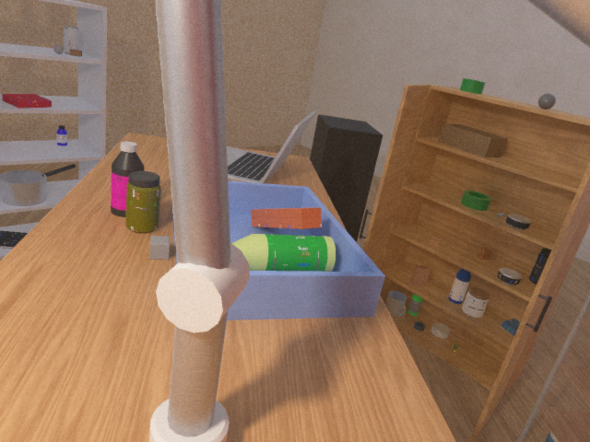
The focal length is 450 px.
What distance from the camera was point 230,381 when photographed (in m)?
0.542

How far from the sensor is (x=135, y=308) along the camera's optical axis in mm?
643

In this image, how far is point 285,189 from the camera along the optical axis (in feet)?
3.345

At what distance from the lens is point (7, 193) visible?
212.1 cm

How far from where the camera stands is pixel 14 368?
0.504 meters

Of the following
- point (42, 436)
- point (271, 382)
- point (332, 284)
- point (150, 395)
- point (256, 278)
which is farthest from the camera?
point (332, 284)

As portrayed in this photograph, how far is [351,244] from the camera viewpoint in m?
0.788

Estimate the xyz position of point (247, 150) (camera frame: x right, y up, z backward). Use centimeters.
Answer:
(-16.2, 24.1, -155.1)

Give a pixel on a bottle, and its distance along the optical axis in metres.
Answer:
(120, 176), 0.873 metres

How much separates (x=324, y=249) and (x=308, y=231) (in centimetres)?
20.5

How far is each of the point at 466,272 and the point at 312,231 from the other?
124.9 cm

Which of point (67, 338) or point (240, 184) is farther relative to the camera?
point (240, 184)

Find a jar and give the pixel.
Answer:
(143, 202)

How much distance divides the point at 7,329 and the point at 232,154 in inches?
37.40

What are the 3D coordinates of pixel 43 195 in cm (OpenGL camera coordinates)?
(-122.9, 12.4, -222.0)

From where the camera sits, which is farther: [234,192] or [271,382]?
[234,192]

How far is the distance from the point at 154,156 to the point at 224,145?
1.047m

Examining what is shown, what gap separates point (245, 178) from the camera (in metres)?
1.231

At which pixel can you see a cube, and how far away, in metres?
(159,248), 0.767 metres

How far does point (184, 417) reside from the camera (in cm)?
41.1
